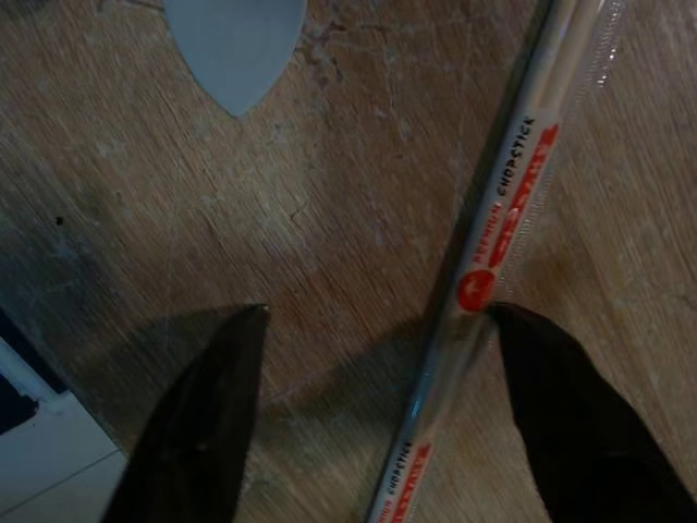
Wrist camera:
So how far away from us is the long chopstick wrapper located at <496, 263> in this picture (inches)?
4.0 in.

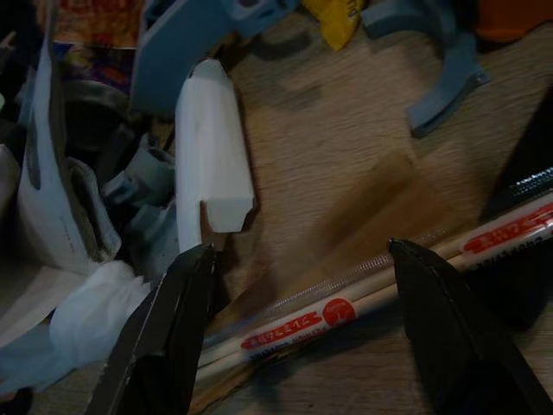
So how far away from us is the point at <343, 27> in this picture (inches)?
6.4 in.

